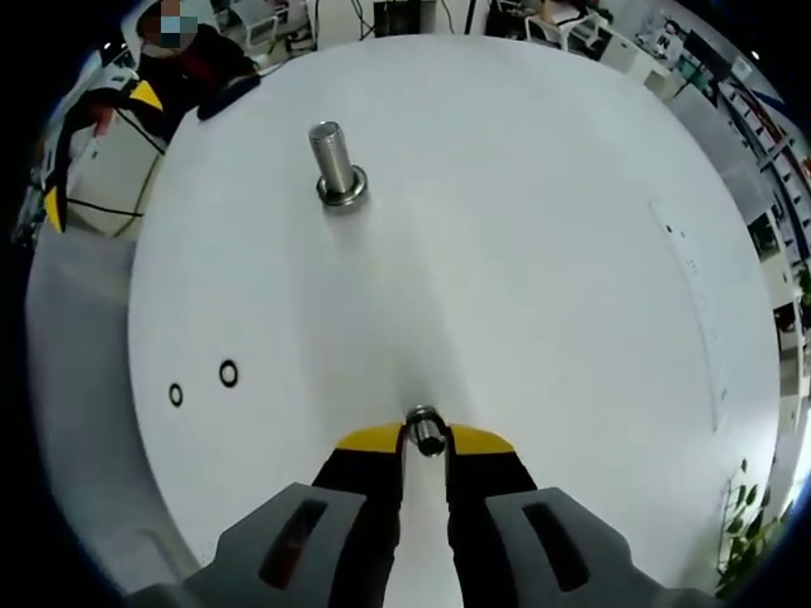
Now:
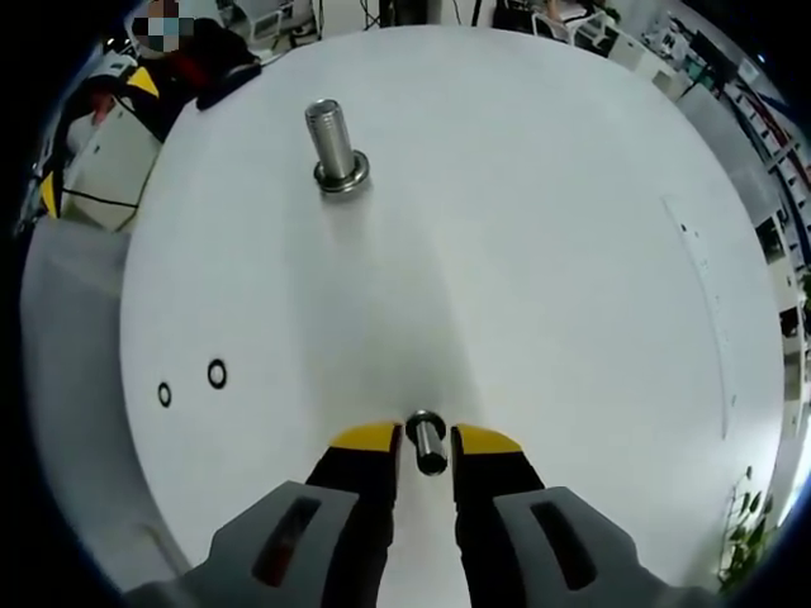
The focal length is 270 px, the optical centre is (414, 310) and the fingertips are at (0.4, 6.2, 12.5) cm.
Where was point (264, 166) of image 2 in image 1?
[268, 179]
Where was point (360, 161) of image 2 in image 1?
[359, 176]
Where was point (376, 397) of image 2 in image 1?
[376, 396]
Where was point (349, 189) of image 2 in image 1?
[349, 203]
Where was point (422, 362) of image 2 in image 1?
[418, 364]
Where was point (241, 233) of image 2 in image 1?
[247, 243]
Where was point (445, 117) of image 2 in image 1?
[440, 127]
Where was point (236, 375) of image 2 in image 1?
[246, 375]
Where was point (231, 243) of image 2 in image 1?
[238, 252]
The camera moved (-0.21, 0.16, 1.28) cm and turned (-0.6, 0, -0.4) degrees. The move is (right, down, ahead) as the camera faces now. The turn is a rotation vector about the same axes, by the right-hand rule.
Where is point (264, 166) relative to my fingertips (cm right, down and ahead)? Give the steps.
Match in image 1: (268, 179)
Lens distortion: too large to triangulate
Depth by eye ≈ 17.2 cm
Right of the camera ≈ -12.2 cm
Down from the camera ≈ -11.8 cm
Offset = (right, down, depth) - fingertips = (-12.2, -11.8, 17.2) - (0.4, 6.2, 12.5) = (-12.6, -18.0, 4.7) cm
If I closed now, would that point be between the fingertips? no
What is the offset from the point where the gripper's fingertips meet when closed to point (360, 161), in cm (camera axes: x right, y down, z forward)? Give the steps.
Match in image 1: (359, 176)
Lens distortion: too large to triangulate
Depth by eye ≈ 14.9 cm
Right of the camera ≈ -3.4 cm
Down from the camera ≈ -9.4 cm
Offset = (right, down, depth) - fingertips = (-3.4, -9.4, 14.9) - (0.4, 6.2, 12.5) = (-3.8, -15.6, 2.4) cm
If I closed now, would that point be between the fingertips? no
